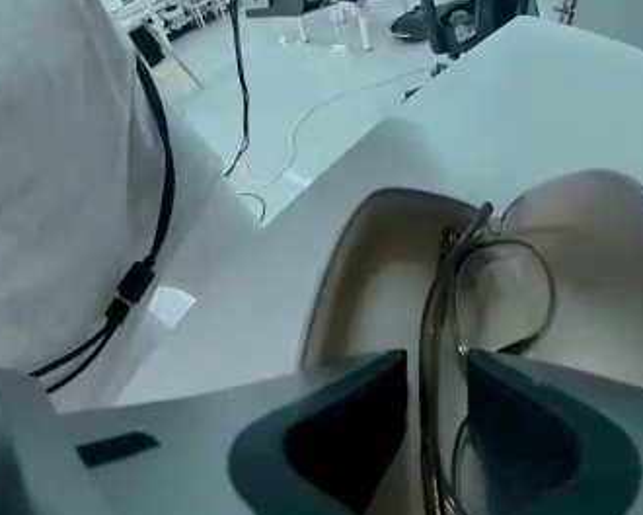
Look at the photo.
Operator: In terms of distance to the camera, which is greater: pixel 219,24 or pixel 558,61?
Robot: pixel 219,24
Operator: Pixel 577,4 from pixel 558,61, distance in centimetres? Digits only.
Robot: 49
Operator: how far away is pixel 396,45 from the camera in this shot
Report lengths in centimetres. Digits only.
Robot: 174
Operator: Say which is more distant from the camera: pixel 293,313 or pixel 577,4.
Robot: pixel 577,4
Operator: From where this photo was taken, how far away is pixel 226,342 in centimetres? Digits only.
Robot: 18
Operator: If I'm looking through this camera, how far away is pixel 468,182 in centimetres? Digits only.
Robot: 18
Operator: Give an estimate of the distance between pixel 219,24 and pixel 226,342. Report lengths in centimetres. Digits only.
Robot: 437
